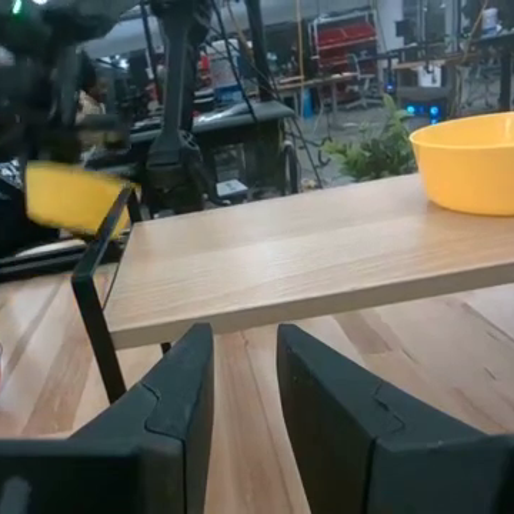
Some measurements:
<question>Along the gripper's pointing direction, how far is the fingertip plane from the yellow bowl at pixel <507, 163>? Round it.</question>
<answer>7 inches</answer>
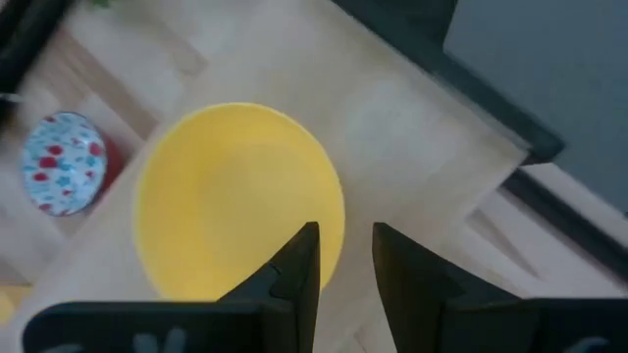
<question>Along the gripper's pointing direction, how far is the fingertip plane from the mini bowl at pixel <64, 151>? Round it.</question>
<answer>11 inches</answer>
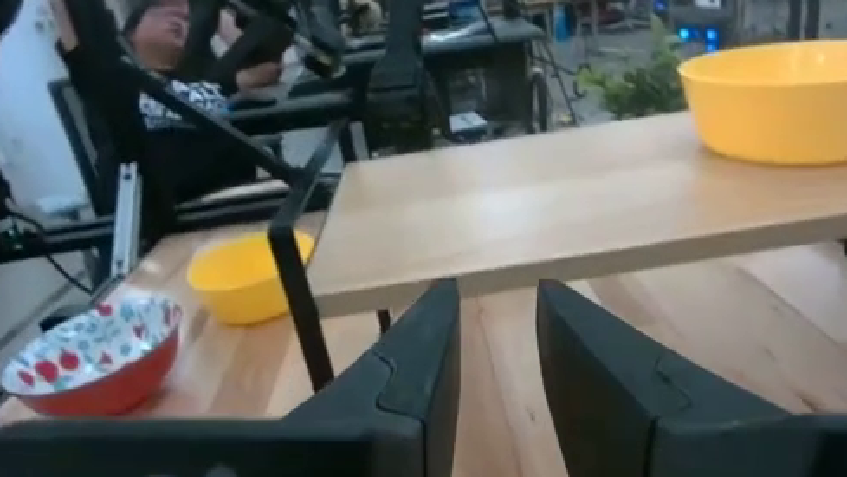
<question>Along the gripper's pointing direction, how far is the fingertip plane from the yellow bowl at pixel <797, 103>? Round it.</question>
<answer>7 inches</answer>
